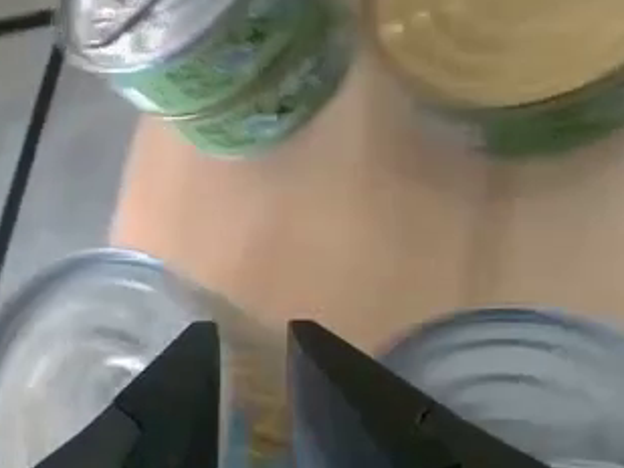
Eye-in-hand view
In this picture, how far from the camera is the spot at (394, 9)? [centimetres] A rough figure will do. 20 centimetres.
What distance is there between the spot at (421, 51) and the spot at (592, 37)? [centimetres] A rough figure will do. Best guess: 4 centimetres.
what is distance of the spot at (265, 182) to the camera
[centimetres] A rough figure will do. The spot at (265, 182) sits about 23 centimetres away.
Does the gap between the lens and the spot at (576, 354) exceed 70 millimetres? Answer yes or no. yes
